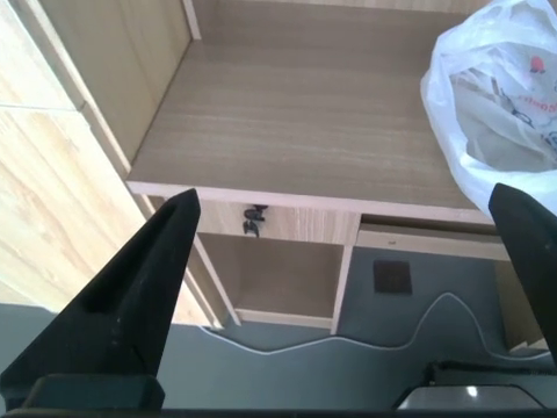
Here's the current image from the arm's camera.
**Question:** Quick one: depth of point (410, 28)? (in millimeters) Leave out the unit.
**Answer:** 705

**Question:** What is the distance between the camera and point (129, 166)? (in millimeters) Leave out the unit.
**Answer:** 532

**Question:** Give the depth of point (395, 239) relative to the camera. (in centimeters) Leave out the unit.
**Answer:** 58.2

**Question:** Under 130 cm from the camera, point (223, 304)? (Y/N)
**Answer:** Y

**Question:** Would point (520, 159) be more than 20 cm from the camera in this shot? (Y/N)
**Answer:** Y

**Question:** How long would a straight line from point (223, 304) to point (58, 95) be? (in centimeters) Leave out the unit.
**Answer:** 70.3

